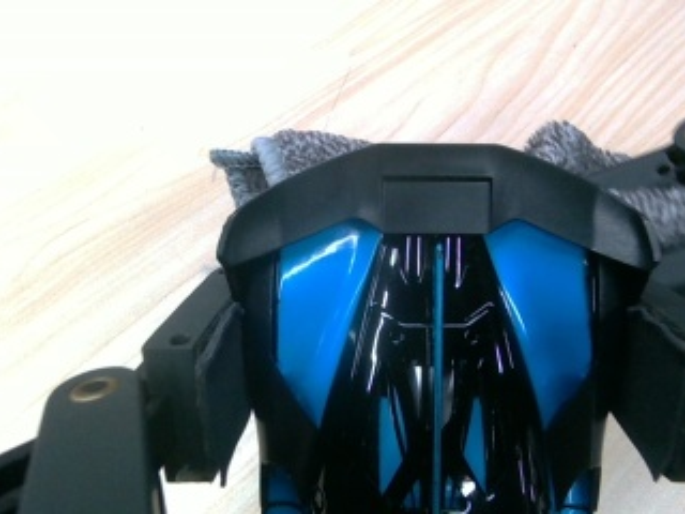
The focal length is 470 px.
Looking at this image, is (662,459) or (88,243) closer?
(662,459)

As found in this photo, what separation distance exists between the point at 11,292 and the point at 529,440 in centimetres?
22.0

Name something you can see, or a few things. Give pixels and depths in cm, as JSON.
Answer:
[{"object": "glossy blue-and-black toy car", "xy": [435, 352], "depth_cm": 7.1}]

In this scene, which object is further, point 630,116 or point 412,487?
point 630,116

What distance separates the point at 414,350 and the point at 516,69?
242 millimetres

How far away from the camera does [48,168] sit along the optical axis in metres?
0.230

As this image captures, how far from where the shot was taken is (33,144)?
0.767 feet

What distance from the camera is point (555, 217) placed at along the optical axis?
69 mm

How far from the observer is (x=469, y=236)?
7.0 centimetres

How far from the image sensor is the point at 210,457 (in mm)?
68

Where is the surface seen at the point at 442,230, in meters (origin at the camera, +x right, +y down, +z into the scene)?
(0.015, -0.004, 0.070)

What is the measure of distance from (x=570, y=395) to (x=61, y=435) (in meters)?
0.069

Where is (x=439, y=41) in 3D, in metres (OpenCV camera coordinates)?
(0.057, -0.125, 0.265)

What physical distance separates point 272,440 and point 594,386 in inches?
2.02

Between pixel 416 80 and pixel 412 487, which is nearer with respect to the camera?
pixel 412 487

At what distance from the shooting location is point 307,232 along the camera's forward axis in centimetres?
7.1

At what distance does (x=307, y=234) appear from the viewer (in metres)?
0.071

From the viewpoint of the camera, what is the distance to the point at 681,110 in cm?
25.6
